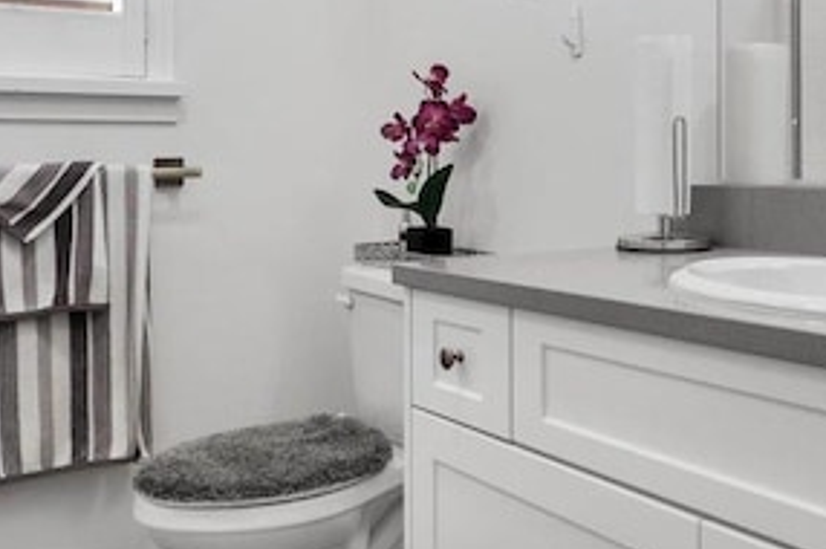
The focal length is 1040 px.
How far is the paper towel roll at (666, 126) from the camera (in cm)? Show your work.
Opposite edges: (664, 34), (661, 216)
Actual size ≈ 28.8 cm
Size in the image = √((664 − 661)² + (216 − 34)²) = 182 px
Distance = focal length × actual size / size in the image = 1040 × 28.8 / 182 = 164.6 cm
